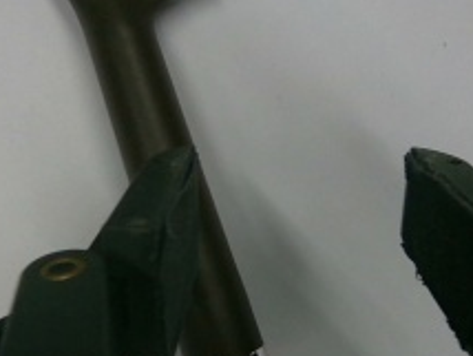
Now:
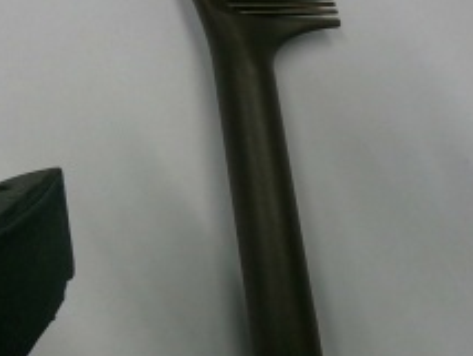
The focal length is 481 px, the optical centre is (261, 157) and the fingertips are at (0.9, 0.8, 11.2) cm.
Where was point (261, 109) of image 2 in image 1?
[142, 69]
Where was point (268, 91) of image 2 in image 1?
[148, 52]
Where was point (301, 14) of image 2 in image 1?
out of view
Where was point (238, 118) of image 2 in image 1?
[118, 84]
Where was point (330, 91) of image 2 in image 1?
[226, 44]
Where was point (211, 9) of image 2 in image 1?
out of view
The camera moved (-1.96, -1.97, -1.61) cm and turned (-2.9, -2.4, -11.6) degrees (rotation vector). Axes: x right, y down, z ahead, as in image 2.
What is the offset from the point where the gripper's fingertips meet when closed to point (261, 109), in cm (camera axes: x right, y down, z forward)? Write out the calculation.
Same point in image 1: (142, 69)
Lens distortion: small
Without the rotation = (142, 69) rotated by (2.9, 2.4, 11.6) degrees = (184, 24)
Parallax in y = 24 - 109 = -85 px
Pixels from centre = 24 - 157 = -133 px
Depth = (focal length * move down - pixels from centre * move ahead) / parallax = (481 * (-1.97) - (-133) * (-1.61)) / (-85) = (-947.57 - 214.13) / (-85) = -1161.7 / (-85) = 13.7 cm
Right of the camera = (x - centre x) * depth / focal length = (261 - 261) * 13.7 / 481 = 0.0 cm
Down from the camera = (y - centre y) * depth / focal length = (109 - 157) * 13.7 / 481 = -1.4 cm
Offset = (right, down, depth) - fingertips = (0.0, -1.4, 13.7) - (0.9, 0.8, 11.2) = (-0.9, -2.2, 2.5) cm
Between the fingers? no
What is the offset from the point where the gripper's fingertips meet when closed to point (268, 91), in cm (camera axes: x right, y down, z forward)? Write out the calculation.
Same point in image 1: (148, 52)
Lens distortion: small
Without the rotation = (148, 52) rotated by (2.9, 2.4, 11.6) degrees = (193, 9)
Parallax in y = 9 - 91 = -82 px
Pixels from centre = 9 - 157 = -148 px
Depth = (focal length * move down - pixels from centre * move ahead) / parallax = (481 * (-1.97) - (-148) * (-1.61)) / (-82) = (-947.57 - 238.28) / (-82) = -1185.85 / (-82) = 14.5 cm
Right of the camera = (x - centre x) * depth / focal length = (268 - 261) * 14.5 / 481 = 0.2 cm
Down from the camera = (y - centre y) * depth / focal length = (91 - 157) * 14.5 / 481 = -2.0 cm
Offset = (right, down, depth) - fingertips = (0.2, -2.0, 14.5) - (0.9, 0.8, 11.2) = (-0.7, -2.8, 3.3) cm
Between the fingers? no
